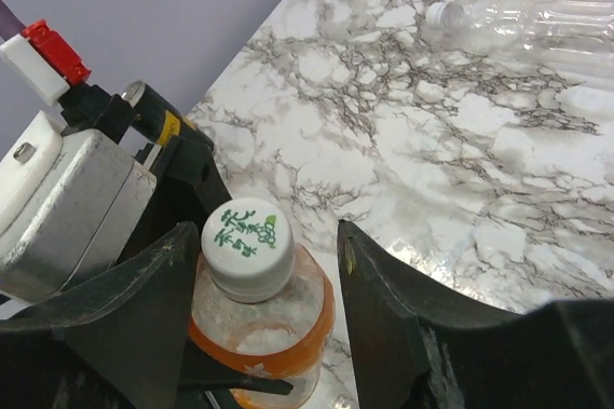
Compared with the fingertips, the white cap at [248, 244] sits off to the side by 0.5 centimeters to the left.
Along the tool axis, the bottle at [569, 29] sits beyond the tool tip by 28.0 centimeters.
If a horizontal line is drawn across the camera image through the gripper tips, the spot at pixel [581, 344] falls below it.
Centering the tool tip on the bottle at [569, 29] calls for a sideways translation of 28.0 centimeters to the right.
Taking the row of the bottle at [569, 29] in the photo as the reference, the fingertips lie below it.
